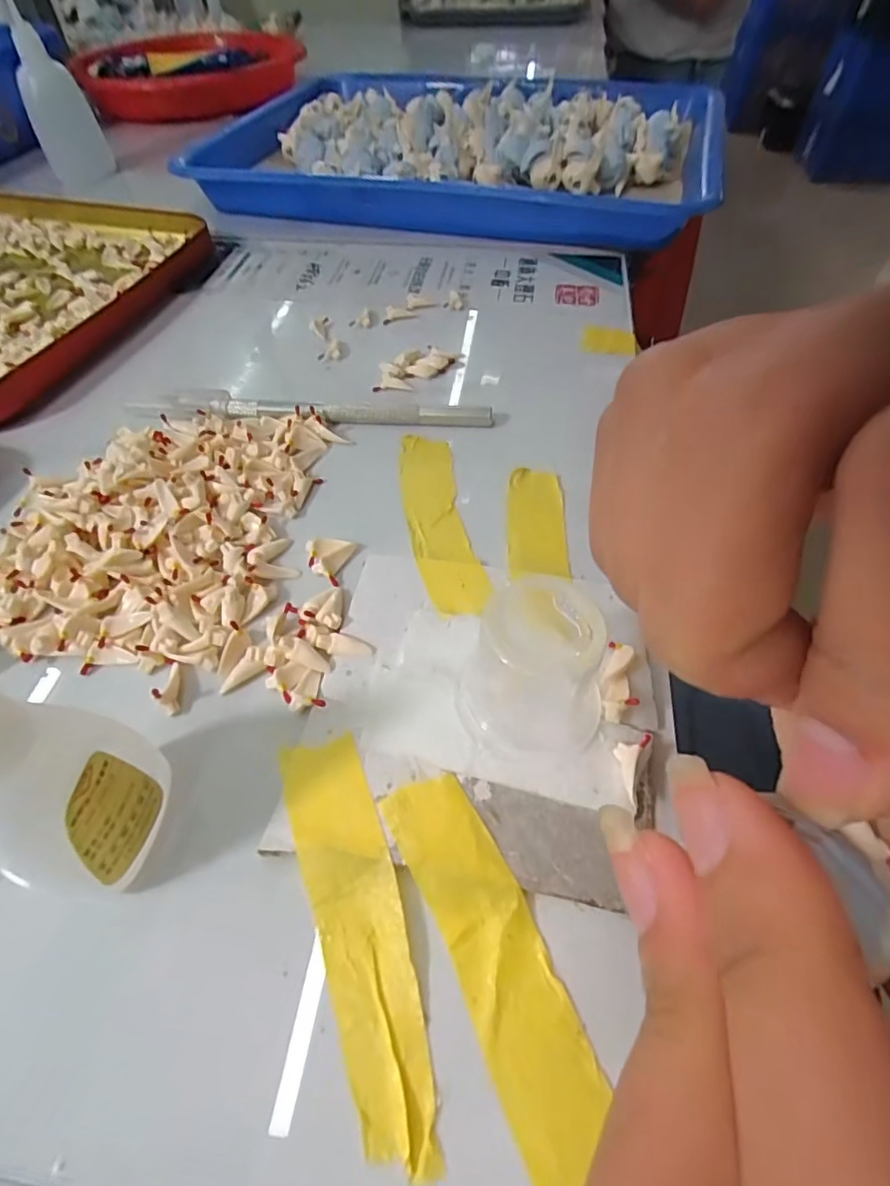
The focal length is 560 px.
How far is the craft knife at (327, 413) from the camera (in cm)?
23.2
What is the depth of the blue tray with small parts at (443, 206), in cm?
39.5
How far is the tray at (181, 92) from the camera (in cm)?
55.3
